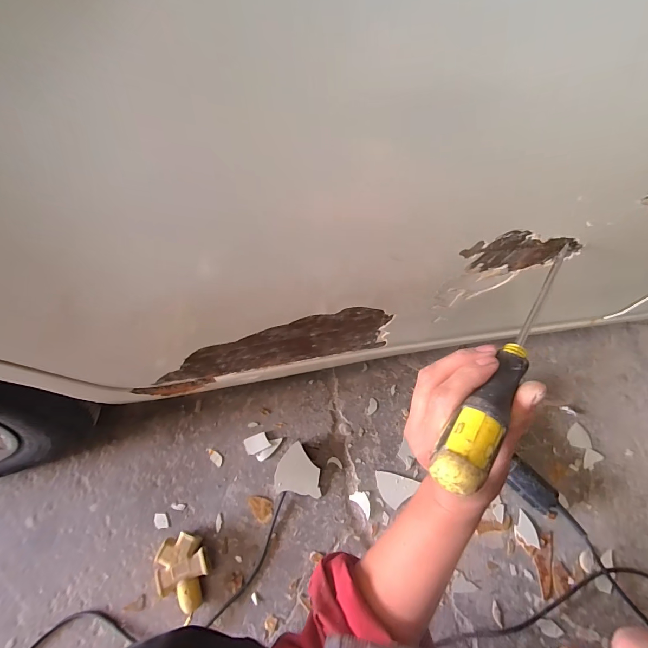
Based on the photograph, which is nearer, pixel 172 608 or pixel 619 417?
pixel 172 608

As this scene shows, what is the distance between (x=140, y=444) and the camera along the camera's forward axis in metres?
0.721

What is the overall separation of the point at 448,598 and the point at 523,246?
62.2 centimetres

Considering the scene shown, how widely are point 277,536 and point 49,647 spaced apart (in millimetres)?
391

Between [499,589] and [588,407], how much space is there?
437mm

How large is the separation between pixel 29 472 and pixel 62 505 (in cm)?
10.1

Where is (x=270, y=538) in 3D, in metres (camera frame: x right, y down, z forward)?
(-0.099, 0.399, 0.636)

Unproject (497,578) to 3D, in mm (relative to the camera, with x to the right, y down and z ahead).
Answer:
(313, 459, 616)

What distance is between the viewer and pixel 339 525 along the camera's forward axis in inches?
25.58

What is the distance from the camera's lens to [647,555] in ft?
2.074

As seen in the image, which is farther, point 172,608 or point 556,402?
point 556,402

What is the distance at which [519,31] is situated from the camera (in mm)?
570

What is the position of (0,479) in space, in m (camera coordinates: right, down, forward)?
(-0.631, 0.303, 0.667)

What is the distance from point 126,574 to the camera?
606 mm

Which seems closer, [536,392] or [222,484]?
[536,392]

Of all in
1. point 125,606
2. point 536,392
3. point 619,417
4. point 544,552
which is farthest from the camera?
point 619,417

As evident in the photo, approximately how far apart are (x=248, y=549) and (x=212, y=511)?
0.321 feet

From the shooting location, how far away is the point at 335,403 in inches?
30.10

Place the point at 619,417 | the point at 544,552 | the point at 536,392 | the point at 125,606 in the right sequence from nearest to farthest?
the point at 536,392 < the point at 125,606 < the point at 544,552 < the point at 619,417

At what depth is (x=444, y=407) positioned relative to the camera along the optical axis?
224 millimetres

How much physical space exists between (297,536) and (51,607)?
0.423 meters

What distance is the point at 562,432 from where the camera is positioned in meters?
0.745

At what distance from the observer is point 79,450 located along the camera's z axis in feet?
2.323
